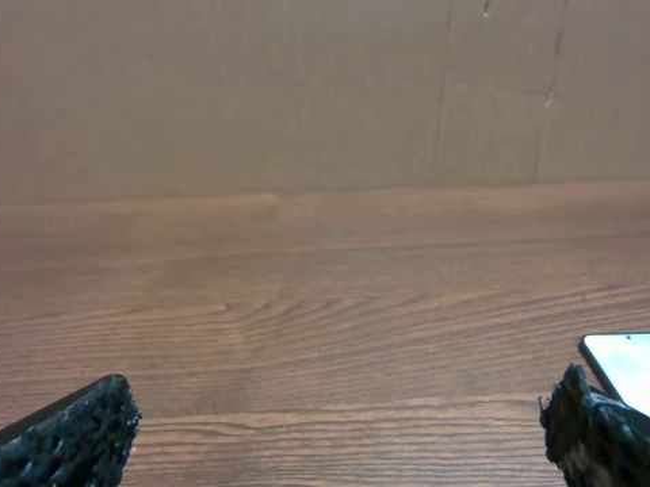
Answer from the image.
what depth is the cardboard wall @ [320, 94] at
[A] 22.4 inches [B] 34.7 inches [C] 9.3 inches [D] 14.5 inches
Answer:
A
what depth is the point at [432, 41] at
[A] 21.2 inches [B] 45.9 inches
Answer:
A
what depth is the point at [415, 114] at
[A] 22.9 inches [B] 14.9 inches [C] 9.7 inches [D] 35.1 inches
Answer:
A
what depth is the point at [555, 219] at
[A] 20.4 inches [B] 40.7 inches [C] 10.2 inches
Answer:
A
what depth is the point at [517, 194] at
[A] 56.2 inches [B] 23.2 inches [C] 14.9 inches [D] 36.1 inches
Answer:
B
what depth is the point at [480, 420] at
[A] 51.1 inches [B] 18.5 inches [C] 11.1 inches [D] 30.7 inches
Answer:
C
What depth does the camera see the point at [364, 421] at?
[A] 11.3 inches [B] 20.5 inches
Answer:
A
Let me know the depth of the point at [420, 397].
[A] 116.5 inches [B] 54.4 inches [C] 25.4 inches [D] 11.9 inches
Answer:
D
